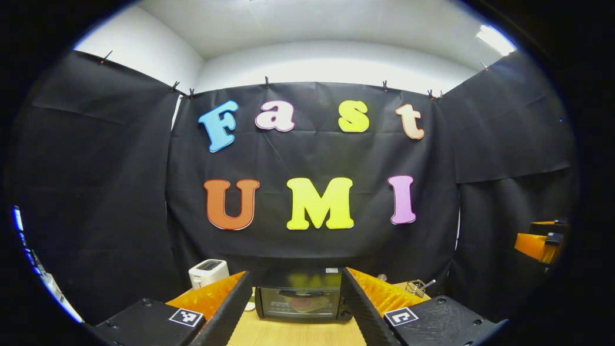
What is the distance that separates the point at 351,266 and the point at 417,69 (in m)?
1.733

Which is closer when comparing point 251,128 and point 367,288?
point 367,288

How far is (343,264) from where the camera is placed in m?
0.798

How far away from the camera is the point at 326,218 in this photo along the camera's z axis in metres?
0.887

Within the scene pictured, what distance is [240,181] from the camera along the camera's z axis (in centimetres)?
91.0

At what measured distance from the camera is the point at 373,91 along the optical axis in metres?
1.071

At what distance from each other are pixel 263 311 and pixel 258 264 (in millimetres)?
357

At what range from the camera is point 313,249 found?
0.819 metres

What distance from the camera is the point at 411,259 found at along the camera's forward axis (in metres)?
0.807

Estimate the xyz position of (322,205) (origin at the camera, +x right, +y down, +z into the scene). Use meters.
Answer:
(0.074, 0.181, 0.900)

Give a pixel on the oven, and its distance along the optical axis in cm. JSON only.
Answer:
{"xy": [301, 296], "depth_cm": 43.7}

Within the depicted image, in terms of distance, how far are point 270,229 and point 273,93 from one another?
0.883 metres

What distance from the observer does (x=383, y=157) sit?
949 mm

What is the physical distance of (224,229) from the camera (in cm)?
83.0

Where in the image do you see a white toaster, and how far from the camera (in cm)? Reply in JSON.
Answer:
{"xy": [208, 272], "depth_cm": 55.8}

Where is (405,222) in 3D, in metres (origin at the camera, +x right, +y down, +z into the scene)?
(0.521, 0.280, 0.858)

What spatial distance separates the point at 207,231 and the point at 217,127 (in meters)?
0.660

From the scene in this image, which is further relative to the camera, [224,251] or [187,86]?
[187,86]
